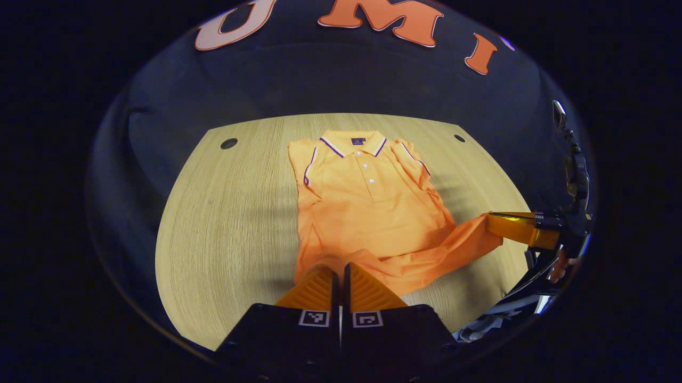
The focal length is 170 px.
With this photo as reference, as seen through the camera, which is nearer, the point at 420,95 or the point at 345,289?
the point at 345,289

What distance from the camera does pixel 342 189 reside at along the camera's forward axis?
32.8 centimetres

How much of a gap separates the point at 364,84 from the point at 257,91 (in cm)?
34.4

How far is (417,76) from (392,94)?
13.4cm

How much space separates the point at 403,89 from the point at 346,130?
29.1 centimetres

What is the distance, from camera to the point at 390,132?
49.0 cm

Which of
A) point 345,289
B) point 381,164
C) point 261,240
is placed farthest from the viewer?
point 381,164

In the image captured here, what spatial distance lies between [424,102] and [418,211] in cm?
53.7

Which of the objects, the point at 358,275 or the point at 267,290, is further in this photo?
the point at 267,290

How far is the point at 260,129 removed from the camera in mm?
458

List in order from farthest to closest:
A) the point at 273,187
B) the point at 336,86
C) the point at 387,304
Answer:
the point at 336,86 > the point at 273,187 > the point at 387,304

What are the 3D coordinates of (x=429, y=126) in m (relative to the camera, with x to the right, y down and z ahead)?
(0.348, -0.303, 0.554)

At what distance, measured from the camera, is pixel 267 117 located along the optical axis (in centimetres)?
49.6

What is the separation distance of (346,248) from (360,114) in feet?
1.71

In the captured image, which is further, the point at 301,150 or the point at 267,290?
the point at 301,150

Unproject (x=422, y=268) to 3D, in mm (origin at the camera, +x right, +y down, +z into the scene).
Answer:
(118, 121, 205)

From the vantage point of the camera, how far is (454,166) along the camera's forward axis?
1.340ft

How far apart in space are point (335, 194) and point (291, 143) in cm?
20.6

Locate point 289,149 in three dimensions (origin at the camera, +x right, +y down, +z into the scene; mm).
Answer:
(-126, -126, 392)

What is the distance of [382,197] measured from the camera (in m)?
0.32

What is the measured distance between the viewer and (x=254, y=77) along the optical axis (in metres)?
0.34

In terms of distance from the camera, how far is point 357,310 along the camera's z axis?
7.6 cm

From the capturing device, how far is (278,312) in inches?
2.50
